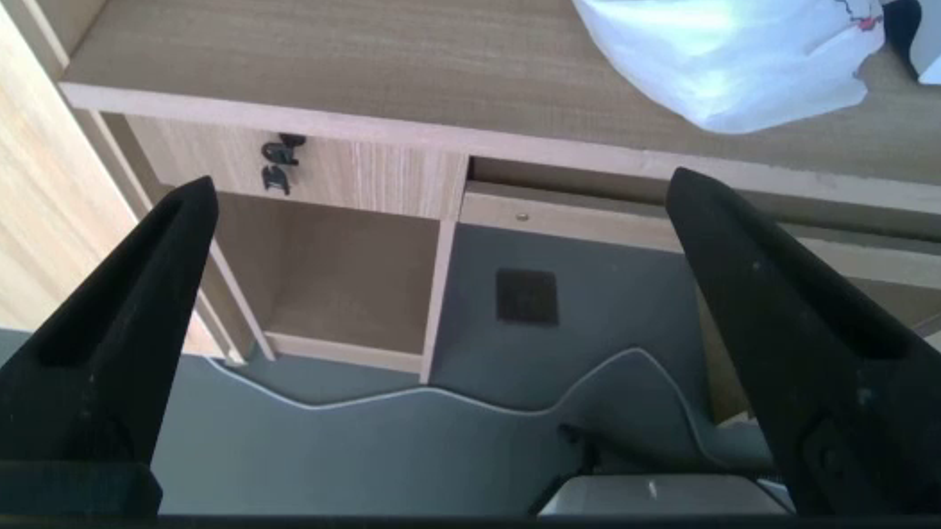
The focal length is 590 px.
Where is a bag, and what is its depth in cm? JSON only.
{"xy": [745, 56], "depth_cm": 37.6}
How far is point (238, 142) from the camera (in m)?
0.495
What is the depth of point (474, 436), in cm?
99.6
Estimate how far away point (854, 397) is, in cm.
7.9
